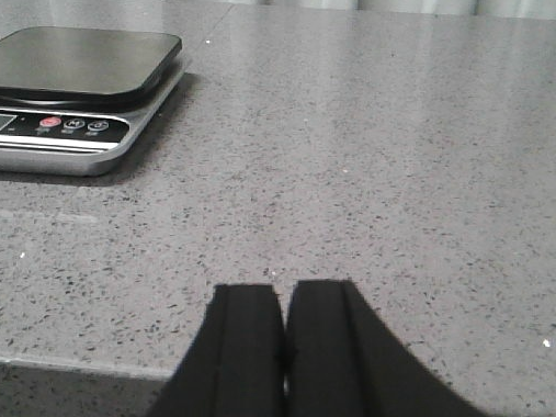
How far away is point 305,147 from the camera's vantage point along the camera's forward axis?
1.173ft

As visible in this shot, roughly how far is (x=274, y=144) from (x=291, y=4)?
47.8 centimetres

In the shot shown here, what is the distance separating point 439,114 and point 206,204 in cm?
21.4

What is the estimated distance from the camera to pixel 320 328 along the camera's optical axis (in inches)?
3.54

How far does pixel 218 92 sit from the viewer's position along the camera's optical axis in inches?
17.32

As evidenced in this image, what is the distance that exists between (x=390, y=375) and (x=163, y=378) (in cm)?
14.0

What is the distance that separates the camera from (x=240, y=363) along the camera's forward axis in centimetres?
7.9

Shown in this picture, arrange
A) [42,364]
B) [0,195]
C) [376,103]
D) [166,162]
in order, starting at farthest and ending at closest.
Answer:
[376,103] → [166,162] → [0,195] → [42,364]

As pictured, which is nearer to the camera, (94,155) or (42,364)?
(42,364)

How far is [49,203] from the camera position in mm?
289

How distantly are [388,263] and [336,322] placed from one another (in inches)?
6.66

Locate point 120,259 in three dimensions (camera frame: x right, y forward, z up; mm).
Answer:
(-73, 251, -23)

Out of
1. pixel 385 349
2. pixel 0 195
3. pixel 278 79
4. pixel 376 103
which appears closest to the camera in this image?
pixel 385 349

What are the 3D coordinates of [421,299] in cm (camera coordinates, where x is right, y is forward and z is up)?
(6.2, 23.6, -3.9)

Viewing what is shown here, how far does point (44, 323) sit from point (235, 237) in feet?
0.305

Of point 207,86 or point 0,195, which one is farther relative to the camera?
point 207,86

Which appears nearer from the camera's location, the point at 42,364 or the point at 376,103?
the point at 42,364

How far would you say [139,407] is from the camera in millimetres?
203

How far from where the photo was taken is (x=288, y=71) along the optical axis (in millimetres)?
493

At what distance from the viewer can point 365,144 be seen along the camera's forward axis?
366 millimetres

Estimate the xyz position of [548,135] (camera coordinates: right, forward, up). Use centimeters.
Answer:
(19.4, 38.9, 5.2)

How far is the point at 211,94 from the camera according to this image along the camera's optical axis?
0.434 m

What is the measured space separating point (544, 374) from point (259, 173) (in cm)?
18.1
